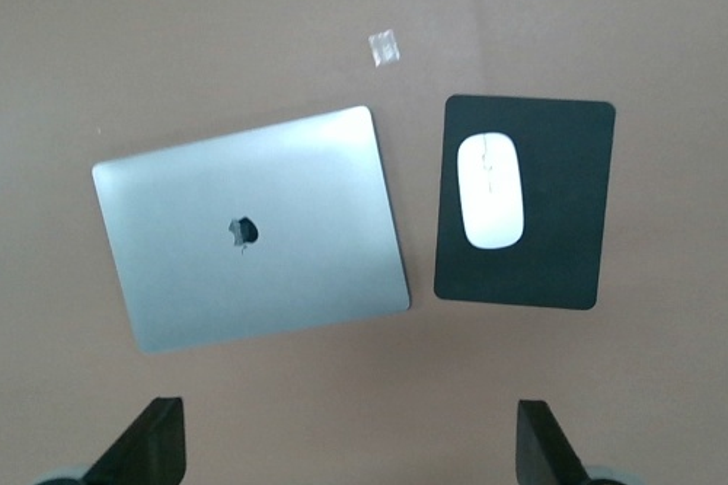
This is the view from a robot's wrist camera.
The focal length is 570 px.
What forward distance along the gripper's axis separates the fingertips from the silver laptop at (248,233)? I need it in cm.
41.5 cm.

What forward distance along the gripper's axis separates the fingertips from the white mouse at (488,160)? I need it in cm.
39.2 cm.

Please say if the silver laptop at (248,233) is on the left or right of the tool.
Left.

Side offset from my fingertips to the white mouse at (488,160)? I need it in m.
0.108 m to the right.

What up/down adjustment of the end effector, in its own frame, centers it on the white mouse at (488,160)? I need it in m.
0.066 m up.

